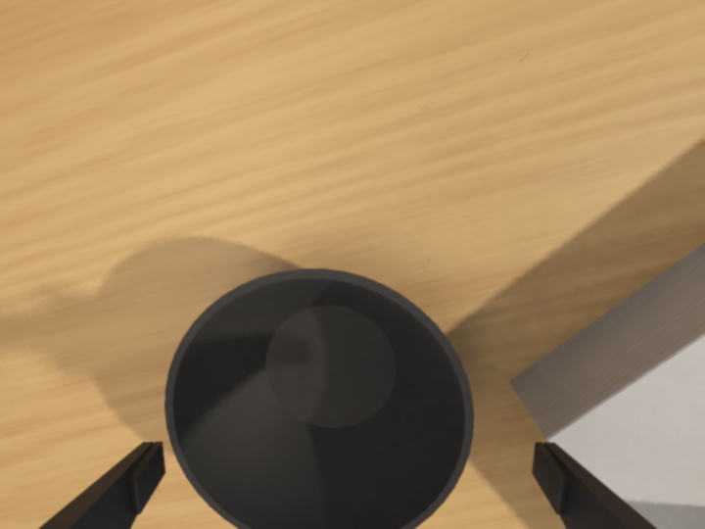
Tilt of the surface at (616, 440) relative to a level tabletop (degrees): 0 deg
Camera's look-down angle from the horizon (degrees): 78 deg
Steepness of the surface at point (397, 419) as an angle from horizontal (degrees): 55 deg
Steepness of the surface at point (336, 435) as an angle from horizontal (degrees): 52 deg
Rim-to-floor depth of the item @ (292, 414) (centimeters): 4 cm
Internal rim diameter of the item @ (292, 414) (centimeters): 9 cm
